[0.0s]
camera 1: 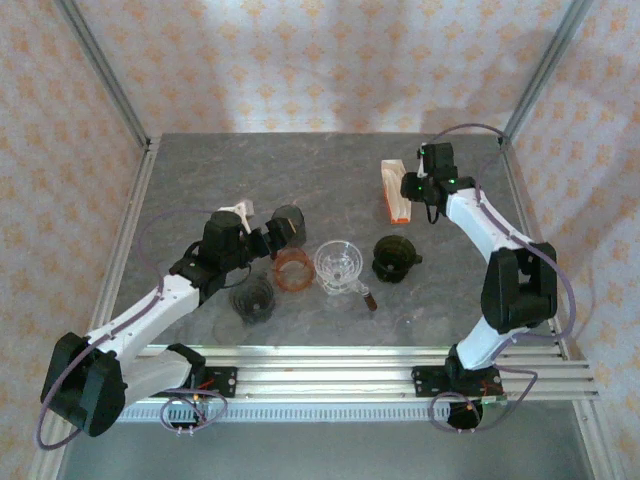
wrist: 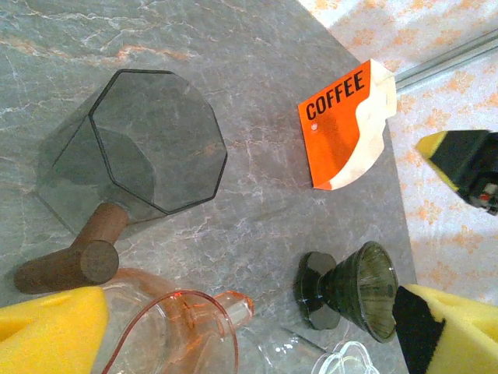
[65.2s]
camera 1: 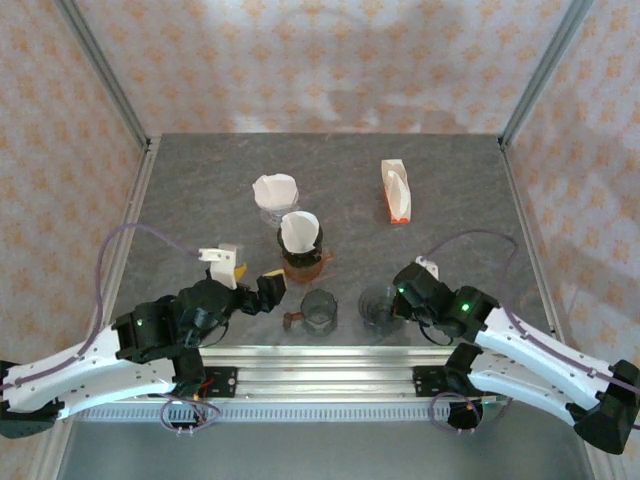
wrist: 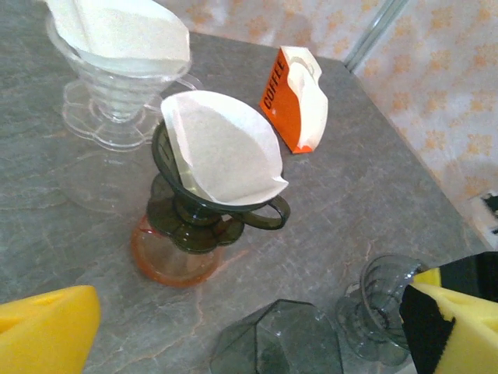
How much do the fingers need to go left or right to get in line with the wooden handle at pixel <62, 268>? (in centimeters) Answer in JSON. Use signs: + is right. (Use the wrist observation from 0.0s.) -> {"right_cm": -8.1}
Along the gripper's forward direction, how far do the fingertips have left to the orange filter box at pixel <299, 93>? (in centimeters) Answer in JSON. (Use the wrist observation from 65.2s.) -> {"value_cm": 43.9}
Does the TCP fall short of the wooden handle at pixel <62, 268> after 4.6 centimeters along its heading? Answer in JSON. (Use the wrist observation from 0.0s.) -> {"value": false}
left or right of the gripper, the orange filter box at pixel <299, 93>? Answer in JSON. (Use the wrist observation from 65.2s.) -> {"value": "right"}
